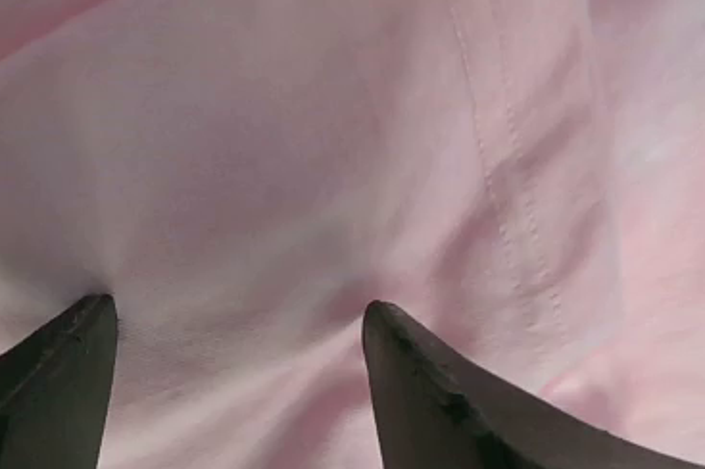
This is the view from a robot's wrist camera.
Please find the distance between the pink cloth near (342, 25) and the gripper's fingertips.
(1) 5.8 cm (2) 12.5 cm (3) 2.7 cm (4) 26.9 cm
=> 1
